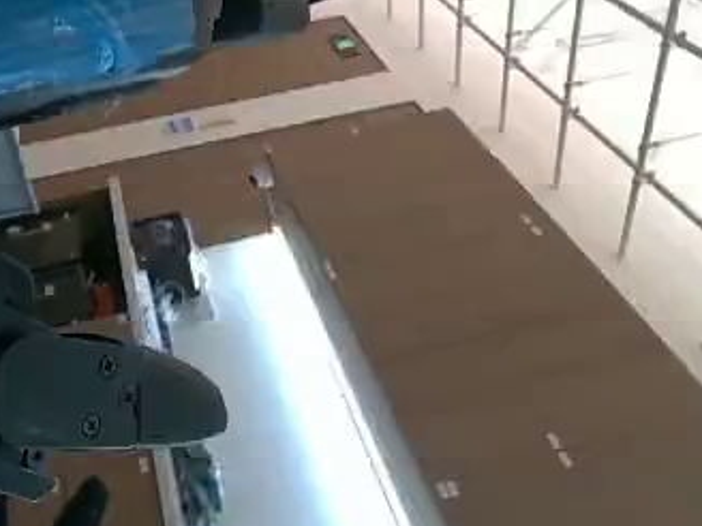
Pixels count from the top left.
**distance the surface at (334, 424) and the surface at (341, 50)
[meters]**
They're about 2.36 meters apart.

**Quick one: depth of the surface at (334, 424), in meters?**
Somewhere near 2.62 meters.

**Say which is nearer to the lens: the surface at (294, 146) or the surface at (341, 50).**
The surface at (294, 146) is closer.

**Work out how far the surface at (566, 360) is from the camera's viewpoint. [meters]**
Approximately 2.61 meters.

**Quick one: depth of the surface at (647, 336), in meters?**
It's 2.68 meters away.

